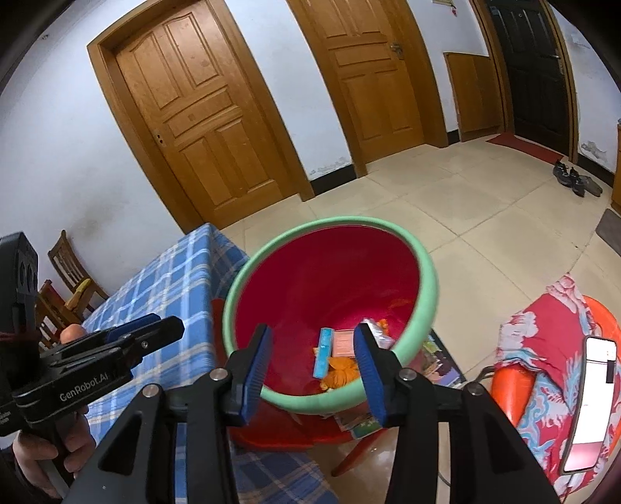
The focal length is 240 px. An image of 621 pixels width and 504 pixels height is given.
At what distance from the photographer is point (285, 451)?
249 millimetres

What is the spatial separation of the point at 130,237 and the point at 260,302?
173.5 centimetres

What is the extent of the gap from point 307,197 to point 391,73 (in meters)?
1.334

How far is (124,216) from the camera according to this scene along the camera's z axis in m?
1.331

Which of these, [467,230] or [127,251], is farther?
[127,251]

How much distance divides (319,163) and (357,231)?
142.8cm

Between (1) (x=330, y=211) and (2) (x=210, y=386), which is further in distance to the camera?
(1) (x=330, y=211)

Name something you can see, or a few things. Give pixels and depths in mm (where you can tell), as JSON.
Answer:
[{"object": "red floral cloth", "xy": [543, 349]}, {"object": "trash", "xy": [338, 362], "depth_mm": 365}, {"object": "phone", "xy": [590, 399]}, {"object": "bin", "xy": [388, 225], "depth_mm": 262}, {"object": "red stool", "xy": [287, 430], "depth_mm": 273}]

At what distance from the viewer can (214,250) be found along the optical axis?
415mm

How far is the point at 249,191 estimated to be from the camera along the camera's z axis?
5.758ft

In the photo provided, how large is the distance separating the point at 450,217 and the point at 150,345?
49.86 inches

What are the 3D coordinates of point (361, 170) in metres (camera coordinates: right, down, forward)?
(0.381, -0.746, 1.658)

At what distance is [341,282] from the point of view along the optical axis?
39.2 cm

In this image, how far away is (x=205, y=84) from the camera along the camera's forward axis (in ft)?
3.842

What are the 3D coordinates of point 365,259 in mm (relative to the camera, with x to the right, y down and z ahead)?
(79, -14, 345)

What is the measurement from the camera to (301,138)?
1.418m

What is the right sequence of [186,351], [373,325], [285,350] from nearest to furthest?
[186,351] < [285,350] < [373,325]

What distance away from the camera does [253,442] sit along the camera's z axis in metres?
0.199
